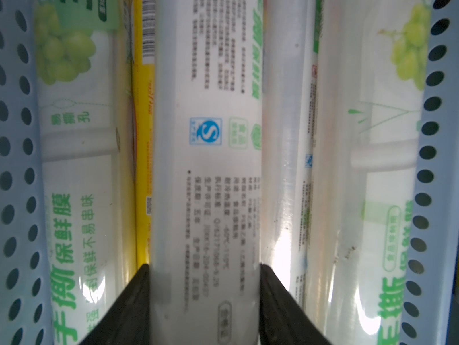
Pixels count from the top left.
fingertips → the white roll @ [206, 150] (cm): 6.2
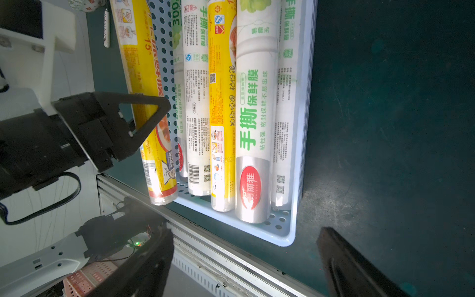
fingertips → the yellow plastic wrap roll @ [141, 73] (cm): 20.3
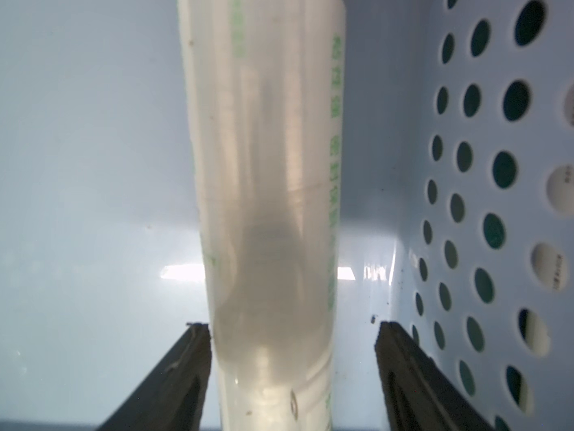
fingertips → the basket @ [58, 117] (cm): 12.8
